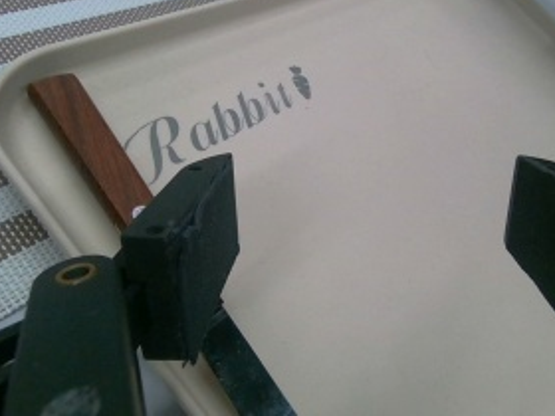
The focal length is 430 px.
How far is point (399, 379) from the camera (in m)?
0.15
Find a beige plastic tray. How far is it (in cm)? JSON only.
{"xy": [395, 317], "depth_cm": 16.8}
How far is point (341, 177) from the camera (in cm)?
19.2
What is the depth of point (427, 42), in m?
0.28
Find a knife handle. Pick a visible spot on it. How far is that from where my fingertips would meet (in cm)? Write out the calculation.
Where the fingertips would meet: at (367, 185), depth ≈ 11.2 cm
Knife handle: at (58, 94), depth ≈ 14.5 cm
Ahead = object depth - fingertip depth = 14.5 - 11.2 = 3.3 cm
Right of the fingertips ≈ -10.1 cm
Down from the fingertips ≈ -3.1 cm
Straight-line distance = √(ahead² + right² + down²) = √(3.3² + (-10.1)² + (-3.1)²) = 11.1 cm
